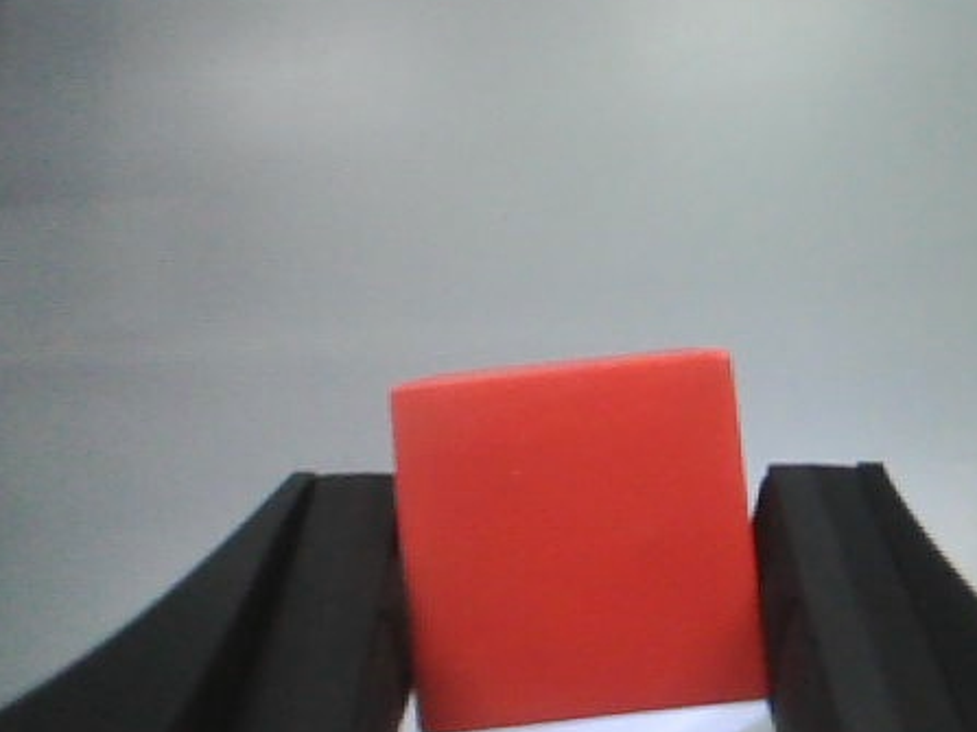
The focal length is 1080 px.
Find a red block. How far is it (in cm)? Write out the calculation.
Position in the image: (575, 534)
Opposite edges: (557, 365), (595, 713)
Size in pixels = √((595 − 557)² + (713 − 365)²) = 350 px
Actual size ≈ 3.5 cm
Depth = focal length × actual size / size in pixels = 1080 × 3.5 / 350 = 10.8 cm
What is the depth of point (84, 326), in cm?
122.3
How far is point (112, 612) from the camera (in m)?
1.067
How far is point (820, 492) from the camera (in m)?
0.105
